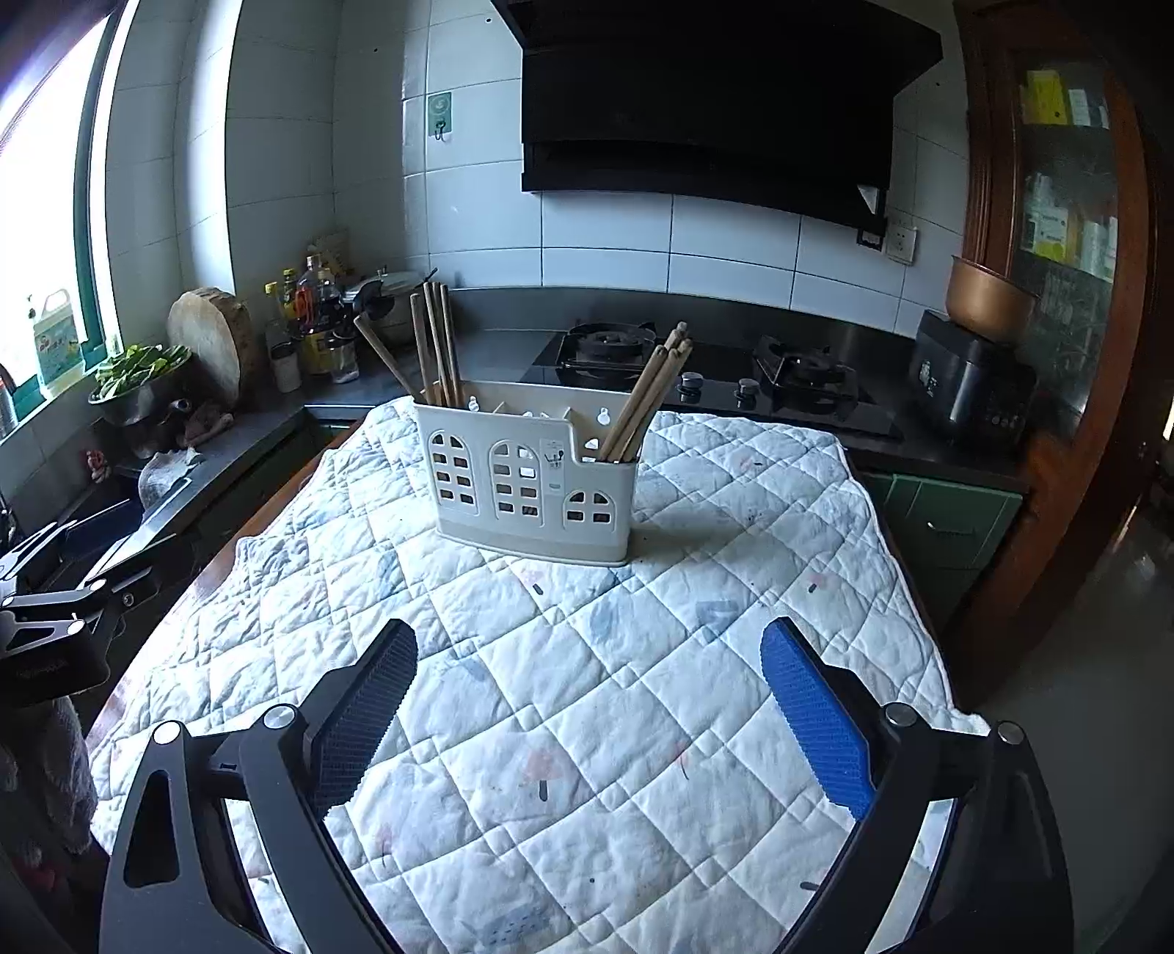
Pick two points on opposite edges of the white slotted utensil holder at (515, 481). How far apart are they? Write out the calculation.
Real span ≈ 15.4 cm
Opposite edges: (515, 554), (530, 385)
Apparent span = √((530 - 515)² + (554 - 385)²) = 170 px
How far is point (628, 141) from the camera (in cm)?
78.4
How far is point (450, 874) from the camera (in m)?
0.18
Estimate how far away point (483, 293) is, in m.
1.09
